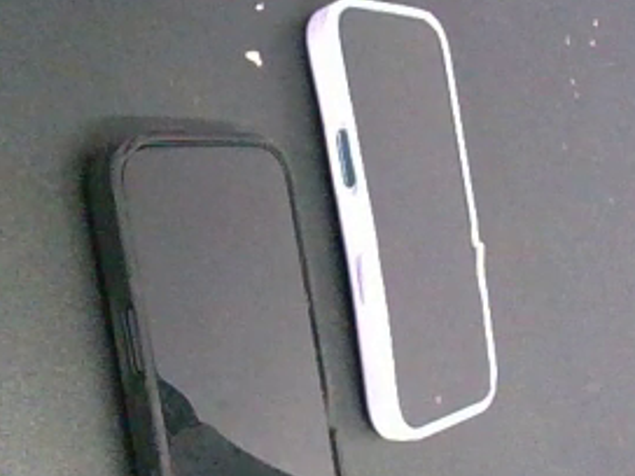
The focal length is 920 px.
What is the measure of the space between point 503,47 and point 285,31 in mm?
154

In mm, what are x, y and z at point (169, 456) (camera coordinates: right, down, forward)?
(-38, 56, 232)

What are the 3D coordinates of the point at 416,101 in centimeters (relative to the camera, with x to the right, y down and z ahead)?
(3.4, -4.8, 35.1)

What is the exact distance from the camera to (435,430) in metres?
0.351

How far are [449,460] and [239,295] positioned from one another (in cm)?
13.3

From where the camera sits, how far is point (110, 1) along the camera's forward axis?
0.835ft

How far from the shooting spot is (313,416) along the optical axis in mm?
283

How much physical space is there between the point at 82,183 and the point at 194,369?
2.28 inches

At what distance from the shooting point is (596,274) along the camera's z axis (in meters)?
0.487

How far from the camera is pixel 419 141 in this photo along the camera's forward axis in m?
0.348

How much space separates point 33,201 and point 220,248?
61 millimetres

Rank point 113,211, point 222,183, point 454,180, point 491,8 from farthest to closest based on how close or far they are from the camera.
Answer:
point 491,8
point 454,180
point 222,183
point 113,211

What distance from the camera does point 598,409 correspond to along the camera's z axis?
470mm

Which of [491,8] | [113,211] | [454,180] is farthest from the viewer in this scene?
[491,8]

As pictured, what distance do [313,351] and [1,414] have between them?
0.360ft

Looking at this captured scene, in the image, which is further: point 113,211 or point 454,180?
point 454,180

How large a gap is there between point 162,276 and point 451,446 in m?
0.164

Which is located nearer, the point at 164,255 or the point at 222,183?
the point at 164,255

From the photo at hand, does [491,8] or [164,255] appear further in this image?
[491,8]

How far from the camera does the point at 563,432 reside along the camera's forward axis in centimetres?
43.7

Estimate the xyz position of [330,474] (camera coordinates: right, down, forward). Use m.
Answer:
(0.004, 0.073, 0.284)

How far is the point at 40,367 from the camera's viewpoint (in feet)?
0.710

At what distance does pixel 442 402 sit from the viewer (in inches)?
13.25
